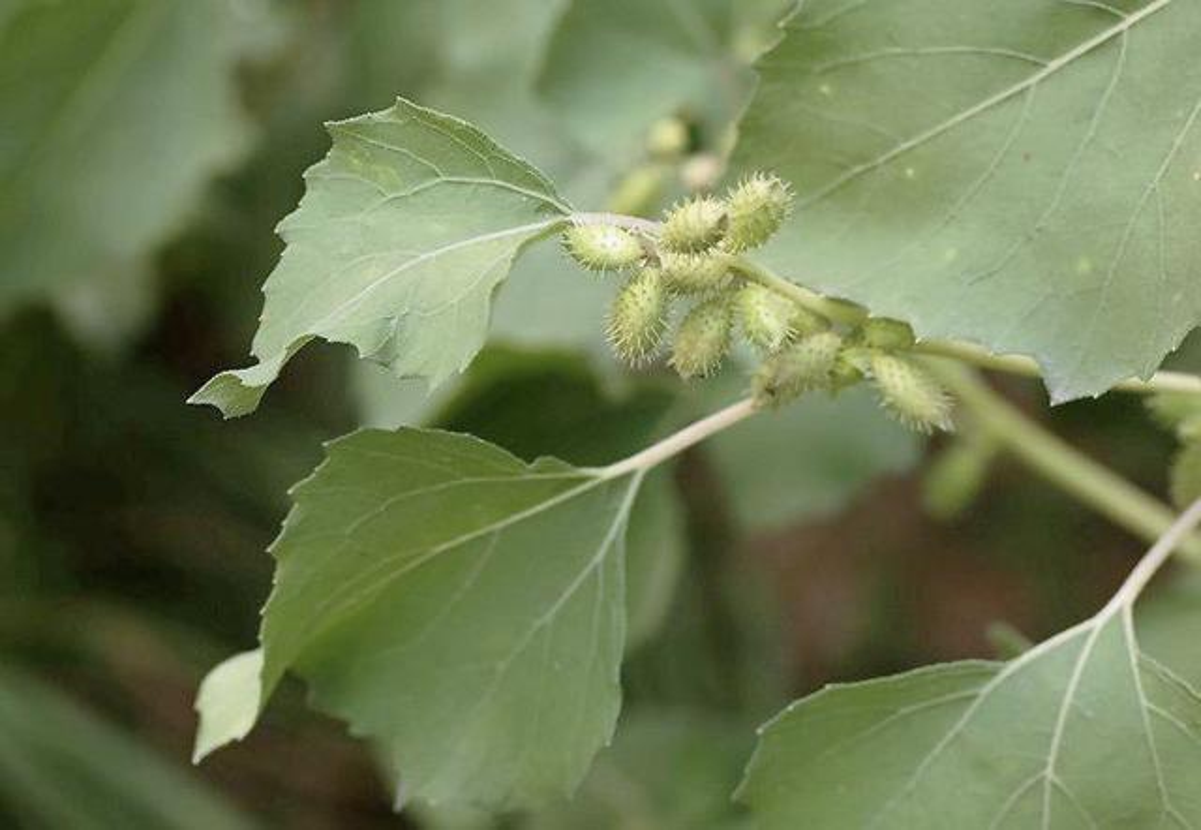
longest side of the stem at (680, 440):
3.1 cm
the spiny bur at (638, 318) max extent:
1.6 cm
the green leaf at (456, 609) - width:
7.7 cm
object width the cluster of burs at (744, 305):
3.5 cm
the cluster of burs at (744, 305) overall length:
7.2 cm
